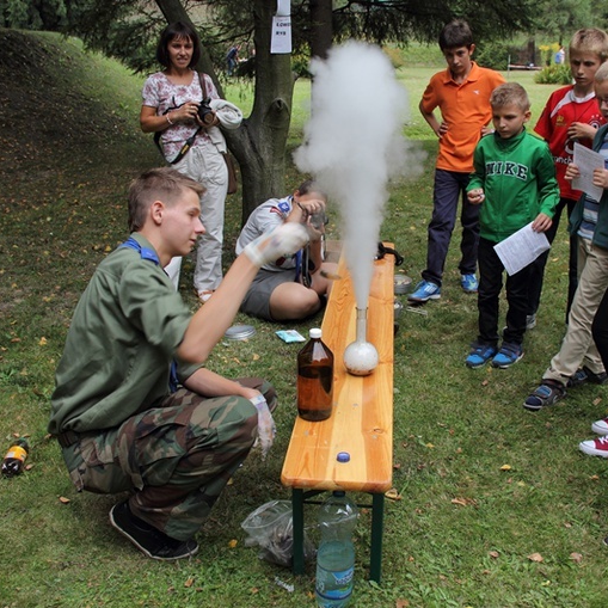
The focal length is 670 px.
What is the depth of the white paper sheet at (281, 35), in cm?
633.4
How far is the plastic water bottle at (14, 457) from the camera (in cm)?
360.2
